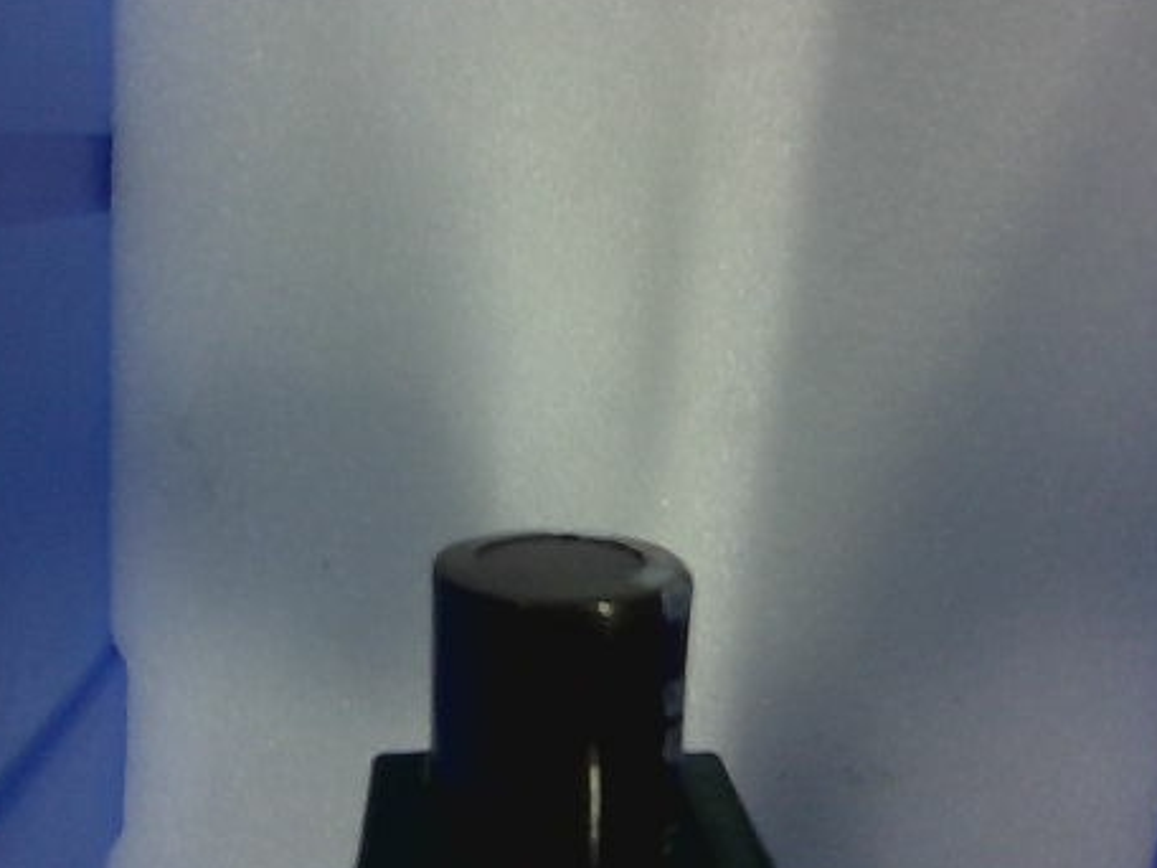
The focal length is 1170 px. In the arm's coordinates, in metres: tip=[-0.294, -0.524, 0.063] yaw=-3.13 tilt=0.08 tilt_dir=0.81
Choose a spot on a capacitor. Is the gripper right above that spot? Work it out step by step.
Capacitor: pixel (559, 747)
Going straight down, the gripper lands at: (542, 667)
Gap right in the image ≈ 0.001 m
Gap up in the image ≈ 0.029 m (measured in the arm's xy plane; from this camera angle, the point appears below the landing spot)
Image right, in the arm's axes = (cos(yaw), sin(yaw)) = (cos(-3.13), sin(-3.13)) = (-1.000, -0.012)
Image up, in the arm's axes = (-sin(yaw), cos(yaw)) = (0.012, -1.000)
Move = gap right · image right + gap up · image up = 0.001 · (-1.000, -0.012) + 0.029 · (0.012, -1.000) = (-0.001, -0.029) m
Target = tip + move = (-0.294, -0.524) + (-0.001, -0.029) = (-0.295, -0.553) m
Distance to move = √((-0.001)² + (-0.029)²) = 0.029 m
Lined up (within 0.02 m)? 0.029 ≥ 0.02, so no
